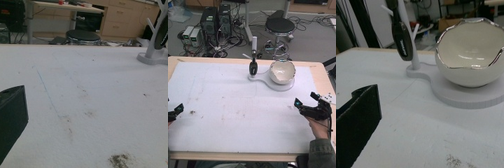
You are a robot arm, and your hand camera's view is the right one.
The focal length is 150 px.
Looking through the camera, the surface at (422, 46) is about 251.7 cm away.
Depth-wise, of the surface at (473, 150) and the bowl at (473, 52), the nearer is the surface at (473, 150).
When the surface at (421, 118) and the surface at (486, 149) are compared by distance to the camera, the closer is the surface at (486, 149).
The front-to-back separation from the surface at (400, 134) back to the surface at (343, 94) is 14.5 cm.
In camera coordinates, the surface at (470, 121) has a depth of 22.8 cm.
